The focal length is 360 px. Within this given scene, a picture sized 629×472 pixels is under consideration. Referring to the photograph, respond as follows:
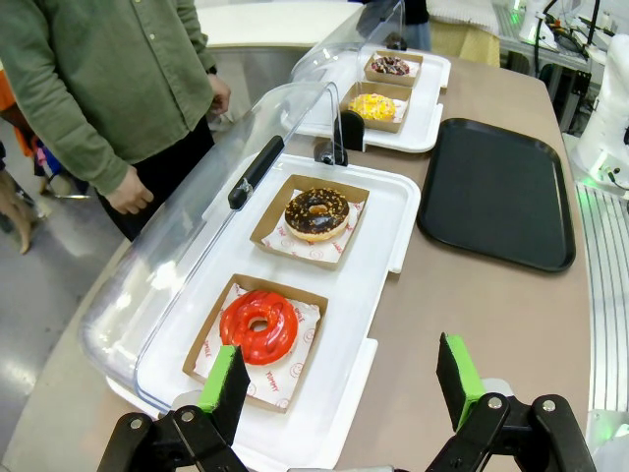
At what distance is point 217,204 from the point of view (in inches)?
12.21

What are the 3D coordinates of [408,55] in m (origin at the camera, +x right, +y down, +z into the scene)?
(0.255, -0.503, 0.854)

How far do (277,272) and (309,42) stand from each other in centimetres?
88.3

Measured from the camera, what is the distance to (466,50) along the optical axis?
1.575 m

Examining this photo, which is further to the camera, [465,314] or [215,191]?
[465,314]

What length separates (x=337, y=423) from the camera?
33.3cm

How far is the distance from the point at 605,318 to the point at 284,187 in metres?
0.643

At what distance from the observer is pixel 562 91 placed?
5.496 ft

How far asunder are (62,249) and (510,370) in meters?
2.270

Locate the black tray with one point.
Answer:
[497, 190]

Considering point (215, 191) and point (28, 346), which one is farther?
point (28, 346)

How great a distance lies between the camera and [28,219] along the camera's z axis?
185.7 cm

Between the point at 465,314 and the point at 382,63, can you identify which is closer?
the point at 465,314

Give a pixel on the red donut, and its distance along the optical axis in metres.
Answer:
[258,326], 0.410 metres

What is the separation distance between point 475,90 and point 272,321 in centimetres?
75.0

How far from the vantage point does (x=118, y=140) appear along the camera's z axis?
633mm

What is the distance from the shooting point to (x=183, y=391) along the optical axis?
38.1 centimetres

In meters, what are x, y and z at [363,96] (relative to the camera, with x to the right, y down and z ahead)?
(0.103, -0.302, 0.701)

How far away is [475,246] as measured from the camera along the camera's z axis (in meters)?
0.487
